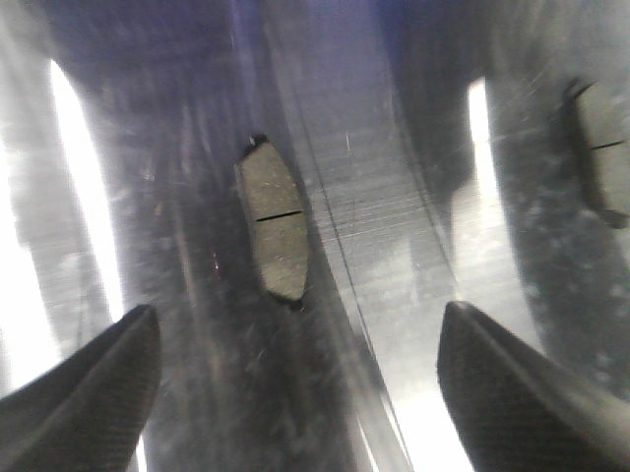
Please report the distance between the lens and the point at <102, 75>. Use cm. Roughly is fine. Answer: 32
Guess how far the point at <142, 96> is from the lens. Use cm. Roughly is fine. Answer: 32
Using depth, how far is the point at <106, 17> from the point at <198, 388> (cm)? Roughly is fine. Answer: 25
